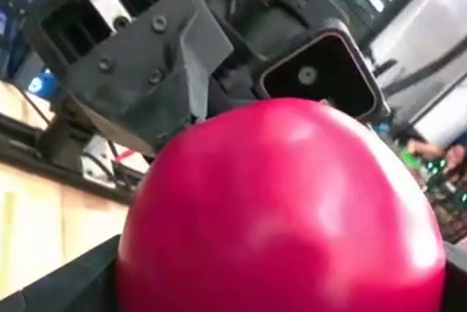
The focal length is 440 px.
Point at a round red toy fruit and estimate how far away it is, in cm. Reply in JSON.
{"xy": [282, 258], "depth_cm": 7.1}
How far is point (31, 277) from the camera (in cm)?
43.9
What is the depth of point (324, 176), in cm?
7.4
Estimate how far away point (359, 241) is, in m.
0.07
